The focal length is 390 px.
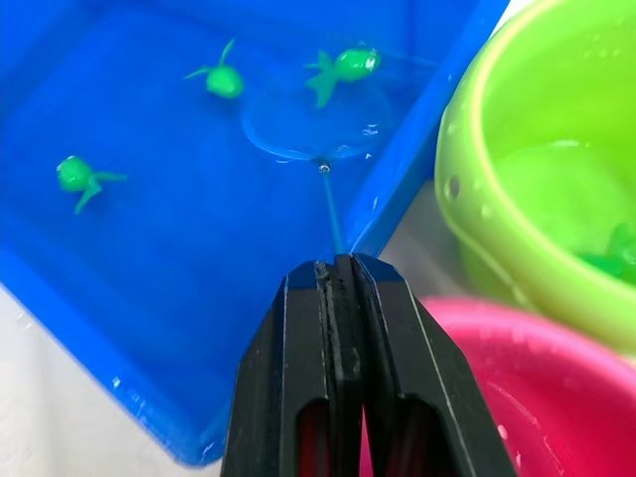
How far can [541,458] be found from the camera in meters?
0.142

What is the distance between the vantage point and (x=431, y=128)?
12.8 centimetres

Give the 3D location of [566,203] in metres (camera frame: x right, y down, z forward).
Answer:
(0.121, -0.016, 0.187)

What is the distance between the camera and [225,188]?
0.211 meters

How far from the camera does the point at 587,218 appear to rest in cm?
18.3

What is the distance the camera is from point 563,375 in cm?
10.5

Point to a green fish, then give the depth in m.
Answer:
[344, 69], 0.211 m

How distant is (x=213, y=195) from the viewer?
21.1 centimetres

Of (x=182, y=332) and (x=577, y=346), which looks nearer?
(x=577, y=346)

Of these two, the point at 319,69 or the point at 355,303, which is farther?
the point at 319,69

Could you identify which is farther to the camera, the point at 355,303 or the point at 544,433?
the point at 544,433

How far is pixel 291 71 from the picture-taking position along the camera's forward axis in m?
0.224

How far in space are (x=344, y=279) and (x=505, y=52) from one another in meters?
0.095

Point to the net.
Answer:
(315, 124)

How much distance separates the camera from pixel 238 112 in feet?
0.735

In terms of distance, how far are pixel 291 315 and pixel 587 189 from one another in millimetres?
187

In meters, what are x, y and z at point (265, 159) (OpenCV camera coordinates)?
(-0.028, -0.041, 0.211)

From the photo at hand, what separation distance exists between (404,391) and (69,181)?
0.226 meters

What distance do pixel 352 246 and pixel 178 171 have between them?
143 mm
